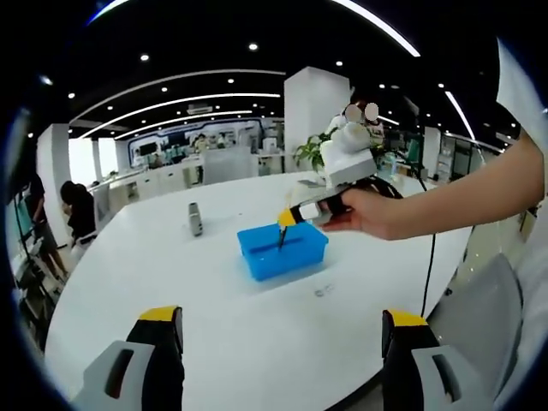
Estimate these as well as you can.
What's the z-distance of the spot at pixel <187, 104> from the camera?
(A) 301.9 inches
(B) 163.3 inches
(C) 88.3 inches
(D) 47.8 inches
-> B
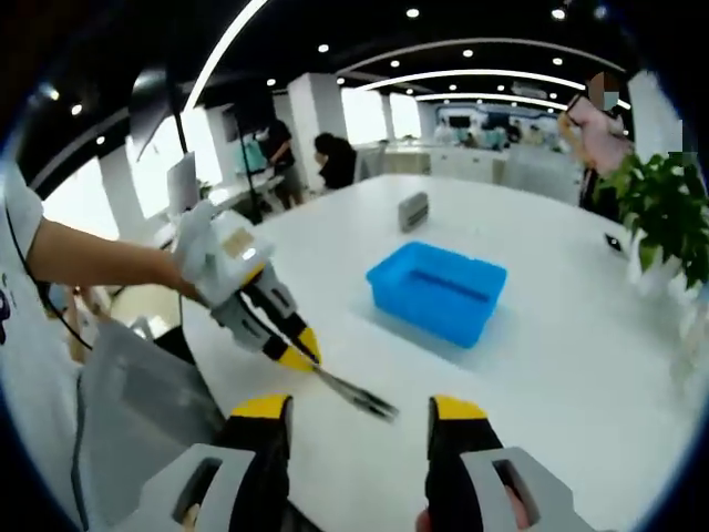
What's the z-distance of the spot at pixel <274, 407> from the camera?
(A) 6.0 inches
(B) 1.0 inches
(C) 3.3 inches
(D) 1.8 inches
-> C
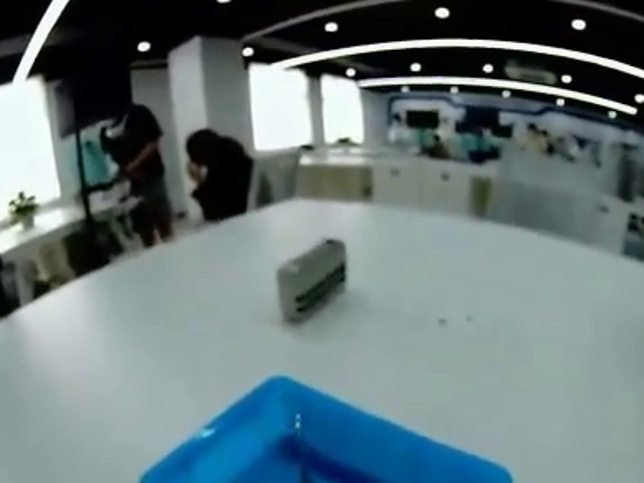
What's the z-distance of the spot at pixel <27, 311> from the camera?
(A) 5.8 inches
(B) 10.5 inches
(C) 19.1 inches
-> C
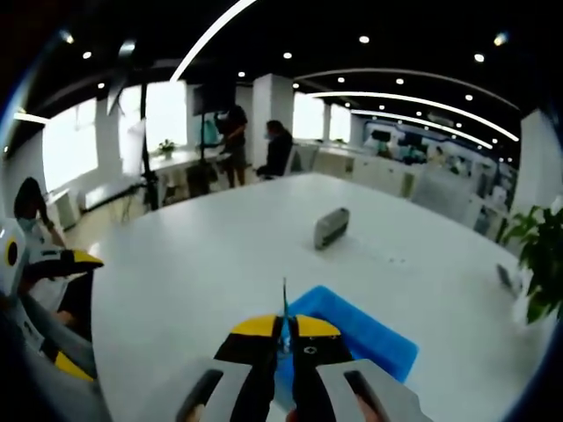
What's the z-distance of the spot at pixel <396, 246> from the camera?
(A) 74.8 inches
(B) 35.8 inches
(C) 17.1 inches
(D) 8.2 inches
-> C
